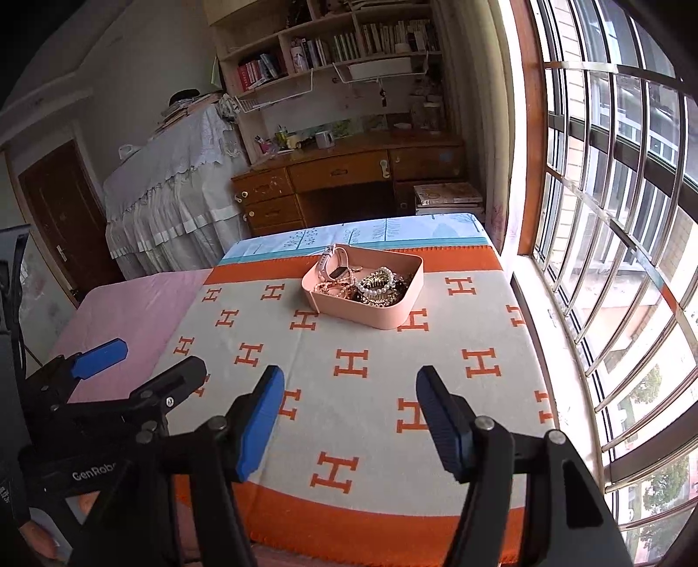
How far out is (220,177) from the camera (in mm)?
1280

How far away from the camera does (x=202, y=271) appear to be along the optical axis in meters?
0.915

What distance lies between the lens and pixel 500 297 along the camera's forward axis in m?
0.379

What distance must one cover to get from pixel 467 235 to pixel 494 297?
192mm

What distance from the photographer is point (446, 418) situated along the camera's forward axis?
0.080 metres

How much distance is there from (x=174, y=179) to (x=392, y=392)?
169.3cm

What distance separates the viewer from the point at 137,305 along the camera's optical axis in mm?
884

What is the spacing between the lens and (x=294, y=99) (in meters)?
1.317

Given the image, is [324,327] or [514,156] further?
[514,156]

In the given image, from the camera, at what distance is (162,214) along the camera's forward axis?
134.4 centimetres

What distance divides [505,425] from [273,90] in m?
1.852

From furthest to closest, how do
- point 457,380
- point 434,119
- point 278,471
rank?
1. point 434,119
2. point 457,380
3. point 278,471

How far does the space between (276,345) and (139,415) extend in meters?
0.330

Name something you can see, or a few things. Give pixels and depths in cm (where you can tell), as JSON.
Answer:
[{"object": "white pearl bracelet", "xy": [378, 284]}, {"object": "shallow pink plastic tray", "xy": [384, 316], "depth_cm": 36.7}, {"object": "pink-strapped watch", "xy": [334, 264]}, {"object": "fine chains", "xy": [332, 290]}]

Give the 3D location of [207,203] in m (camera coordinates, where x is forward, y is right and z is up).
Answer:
(1.256, -0.791, 0.541)

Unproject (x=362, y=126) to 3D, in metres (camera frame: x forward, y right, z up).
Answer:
(1.412, 0.078, 1.091)

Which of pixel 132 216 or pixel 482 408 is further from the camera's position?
pixel 132 216

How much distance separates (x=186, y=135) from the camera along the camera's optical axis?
1154mm
